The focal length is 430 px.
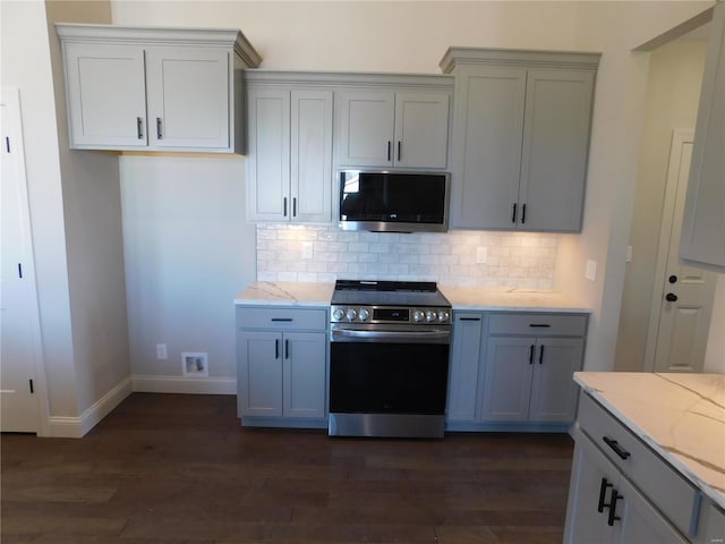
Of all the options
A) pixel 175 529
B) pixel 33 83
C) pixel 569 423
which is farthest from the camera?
pixel 569 423

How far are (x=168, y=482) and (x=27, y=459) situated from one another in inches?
38.2

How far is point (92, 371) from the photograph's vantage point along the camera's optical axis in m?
3.07

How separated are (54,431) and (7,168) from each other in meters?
1.74

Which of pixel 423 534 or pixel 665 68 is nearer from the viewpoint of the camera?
pixel 423 534

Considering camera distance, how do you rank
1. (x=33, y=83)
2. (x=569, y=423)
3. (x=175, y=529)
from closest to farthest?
(x=175, y=529) < (x=33, y=83) < (x=569, y=423)

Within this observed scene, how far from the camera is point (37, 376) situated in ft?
9.44

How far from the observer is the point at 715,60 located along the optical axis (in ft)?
4.83

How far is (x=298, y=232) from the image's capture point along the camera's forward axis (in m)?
3.41

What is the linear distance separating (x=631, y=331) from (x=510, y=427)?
1237 millimetres

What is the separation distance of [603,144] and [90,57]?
11.0 feet

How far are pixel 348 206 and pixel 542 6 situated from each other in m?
2.11

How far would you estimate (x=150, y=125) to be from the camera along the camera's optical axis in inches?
110

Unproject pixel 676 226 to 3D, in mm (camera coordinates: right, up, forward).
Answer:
(2344, 342, 3191)

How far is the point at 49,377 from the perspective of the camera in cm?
288

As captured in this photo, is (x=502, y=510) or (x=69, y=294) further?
(x=69, y=294)

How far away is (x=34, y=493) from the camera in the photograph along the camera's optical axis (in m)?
2.36

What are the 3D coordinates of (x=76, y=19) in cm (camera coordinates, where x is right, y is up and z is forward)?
(-188, 166, 282)

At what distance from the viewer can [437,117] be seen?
2.99 metres

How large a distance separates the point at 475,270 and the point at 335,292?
1.17m

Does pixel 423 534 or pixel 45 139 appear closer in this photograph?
pixel 423 534

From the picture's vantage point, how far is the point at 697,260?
1.52 m

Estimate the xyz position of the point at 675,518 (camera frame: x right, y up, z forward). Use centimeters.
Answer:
(85, -67, 117)
